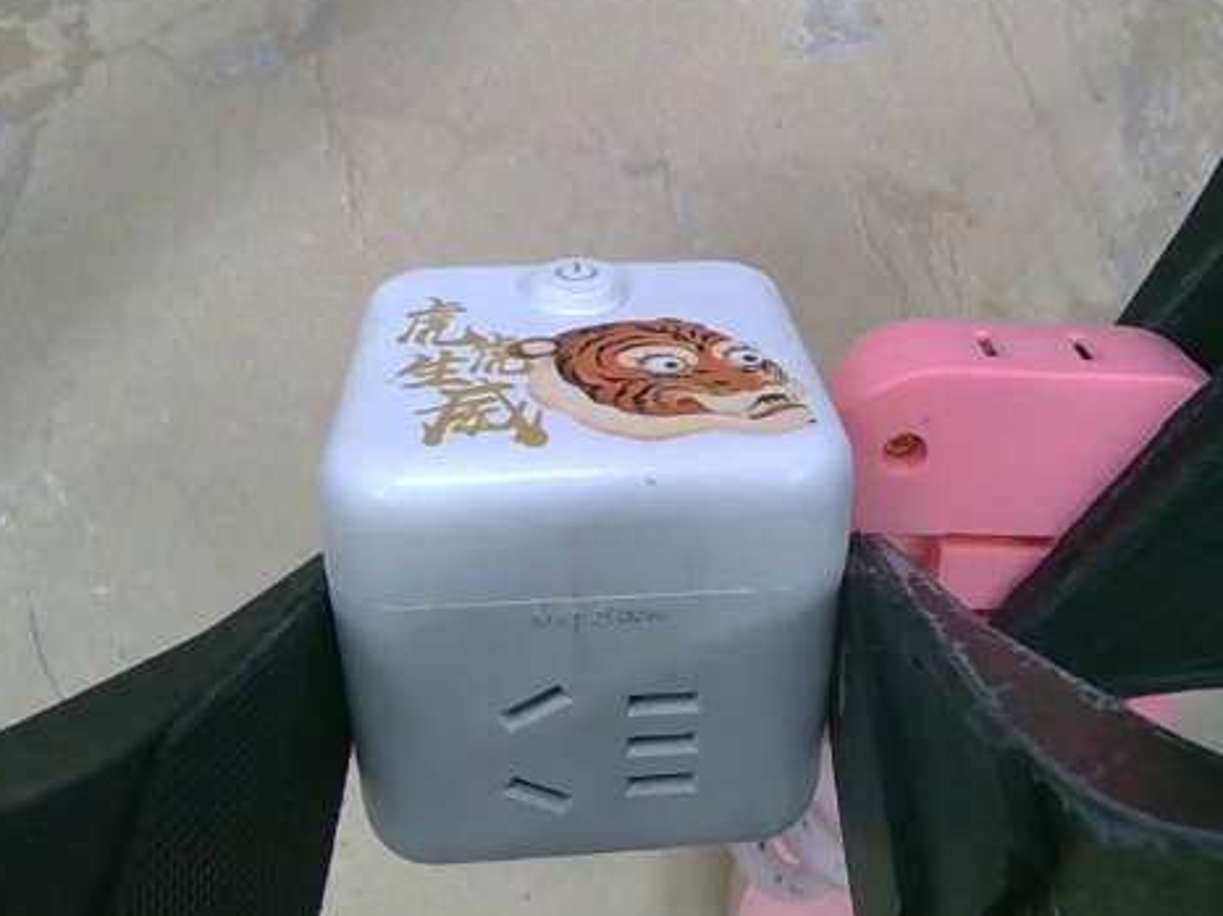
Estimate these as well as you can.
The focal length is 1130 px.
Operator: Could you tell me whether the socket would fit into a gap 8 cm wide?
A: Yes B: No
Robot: A
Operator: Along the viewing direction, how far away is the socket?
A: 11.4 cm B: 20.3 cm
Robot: A
